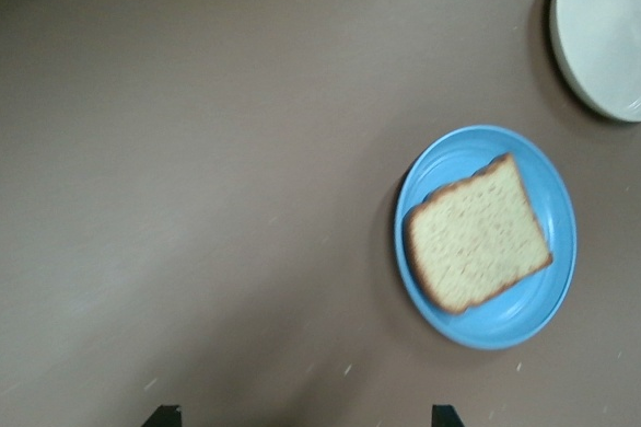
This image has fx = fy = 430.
In the wrist view, the vertical jog that puts the tool tip in line with the bread slice is 5.7 cm up.
The lateral offset of the blue plate at (512, 316) from the gripper fingertips is 17.7 cm to the right.
Looking through the camera, the blue plate at (512, 316) is about 39.7 cm away.
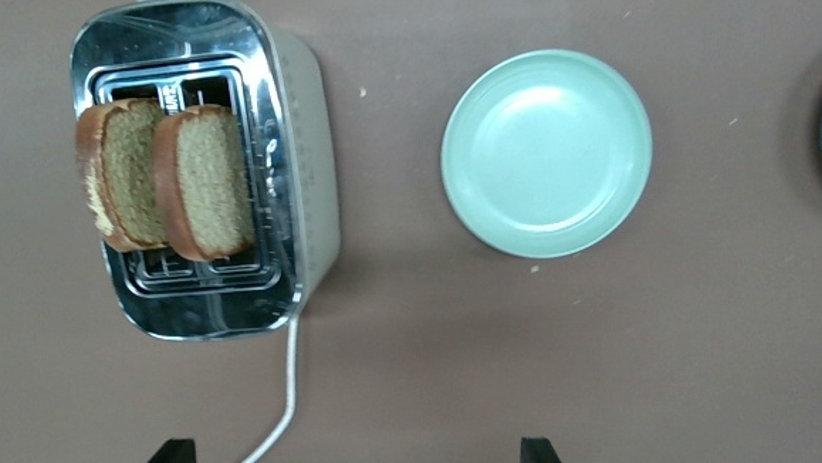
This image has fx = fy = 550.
In the wrist view, the vertical jog that puts the tool tip in line with the mint-green plate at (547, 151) is 11.8 cm up.
The lateral offset of the toaster from the gripper fingertips is 13.8 cm to the left.
Looking through the camera, the mint-green plate is about 54.7 cm away.
